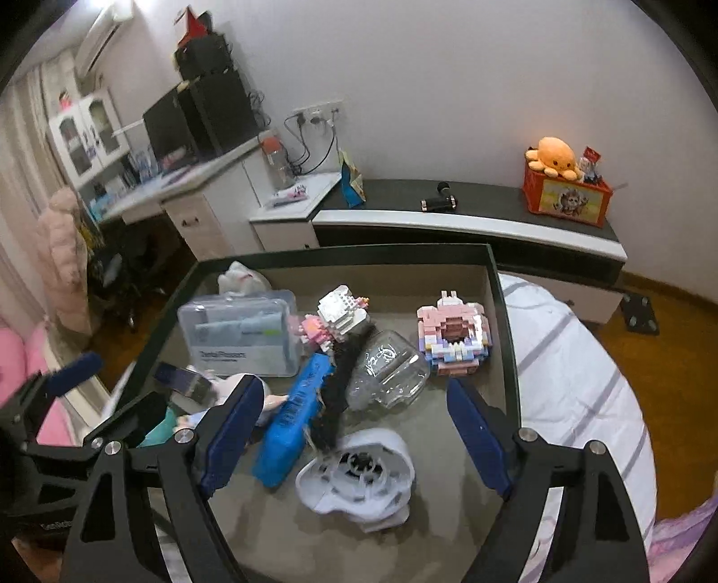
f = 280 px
Estimate how far the black hair clip at <339, 390> lies from the surface at <394, 429> in the physical scene. 0.045 metres.
Need depth of the black hair clip at <339, 390> from the camera. 0.172 metres.
Which would the camera see as farther away: the surface at <401, 145> or the surface at <383, 348>? The surface at <401, 145>.
How far is the surface at <278, 243> from where the picture was taken? 1.136 metres.
